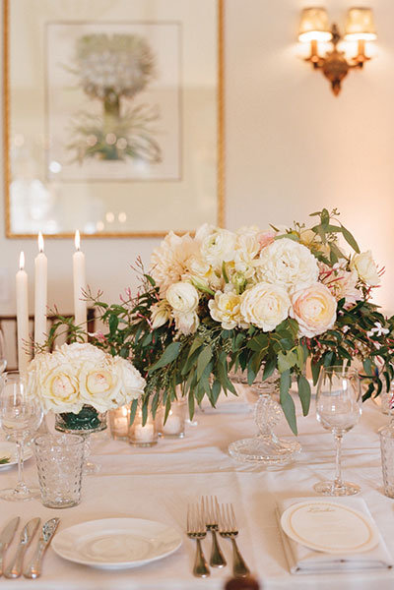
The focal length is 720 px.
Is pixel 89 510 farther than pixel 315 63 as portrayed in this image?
No

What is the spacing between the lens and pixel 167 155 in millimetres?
3445

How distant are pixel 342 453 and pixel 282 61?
7.81 feet

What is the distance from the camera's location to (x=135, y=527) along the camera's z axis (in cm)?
114

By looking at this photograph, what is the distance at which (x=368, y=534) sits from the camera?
1.09 m

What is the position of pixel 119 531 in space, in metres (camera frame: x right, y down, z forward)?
(-0.12, 0.37, 1.13)

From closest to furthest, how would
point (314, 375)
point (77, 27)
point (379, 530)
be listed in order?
point (379, 530)
point (314, 375)
point (77, 27)

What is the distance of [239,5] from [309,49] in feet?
1.28

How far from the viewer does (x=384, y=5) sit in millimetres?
3459

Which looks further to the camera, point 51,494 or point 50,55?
point 50,55

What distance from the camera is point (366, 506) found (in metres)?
1.20

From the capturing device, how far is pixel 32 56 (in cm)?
337

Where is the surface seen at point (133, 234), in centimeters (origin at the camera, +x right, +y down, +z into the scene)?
(-30, -29, 345)

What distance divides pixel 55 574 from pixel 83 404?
1.33 ft

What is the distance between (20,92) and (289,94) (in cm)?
127

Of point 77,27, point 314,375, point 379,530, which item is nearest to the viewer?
point 379,530

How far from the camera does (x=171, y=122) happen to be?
3.43 m

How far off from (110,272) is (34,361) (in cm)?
210

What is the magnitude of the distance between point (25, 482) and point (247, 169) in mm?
2372

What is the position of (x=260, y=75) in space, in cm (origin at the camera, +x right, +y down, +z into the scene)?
(30, -105, 345)

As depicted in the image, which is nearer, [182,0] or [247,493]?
[247,493]

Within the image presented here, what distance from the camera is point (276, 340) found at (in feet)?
4.39

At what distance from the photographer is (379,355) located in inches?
57.4
